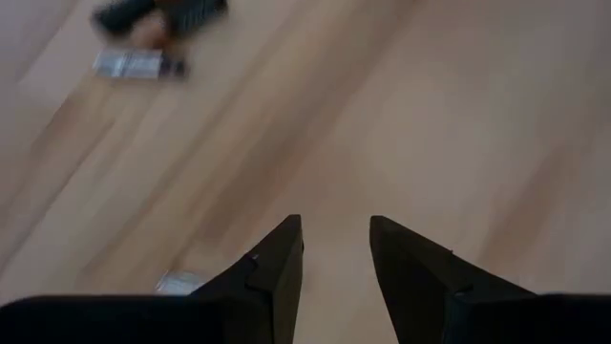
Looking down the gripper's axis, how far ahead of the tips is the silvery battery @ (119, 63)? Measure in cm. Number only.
6.2

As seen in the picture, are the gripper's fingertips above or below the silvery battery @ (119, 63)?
below

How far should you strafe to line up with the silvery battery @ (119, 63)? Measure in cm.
left 10.2

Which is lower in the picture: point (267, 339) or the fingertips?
point (267, 339)

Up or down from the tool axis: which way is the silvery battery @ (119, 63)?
up

